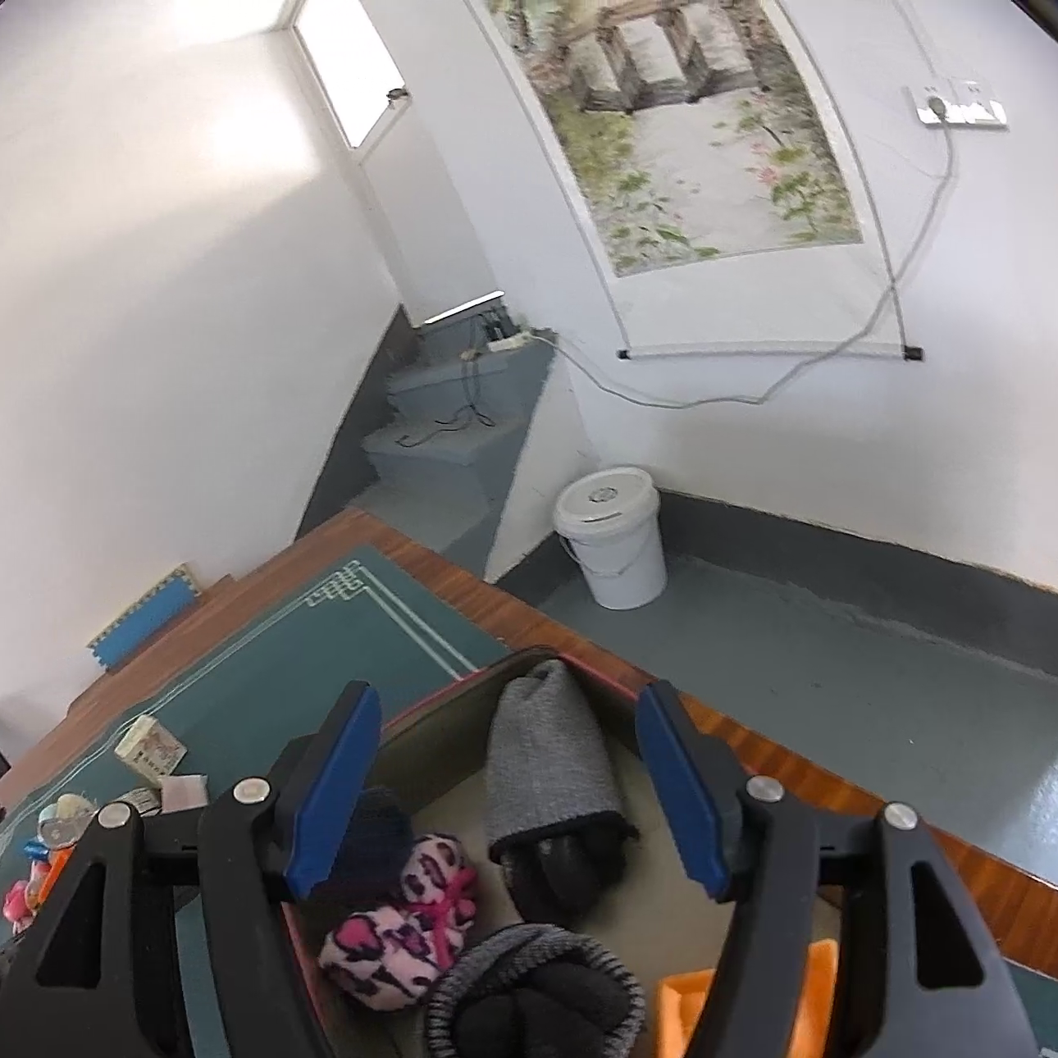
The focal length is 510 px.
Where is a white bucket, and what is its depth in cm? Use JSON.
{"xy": [612, 534], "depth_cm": 132.2}
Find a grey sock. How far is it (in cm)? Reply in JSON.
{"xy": [550, 763], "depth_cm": 19.5}
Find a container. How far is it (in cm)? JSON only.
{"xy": [435, 714], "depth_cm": 24.4}
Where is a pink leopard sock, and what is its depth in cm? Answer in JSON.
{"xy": [403, 928], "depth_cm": 15.5}
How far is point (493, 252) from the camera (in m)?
1.36
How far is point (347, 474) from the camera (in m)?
2.09
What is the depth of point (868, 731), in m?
0.81
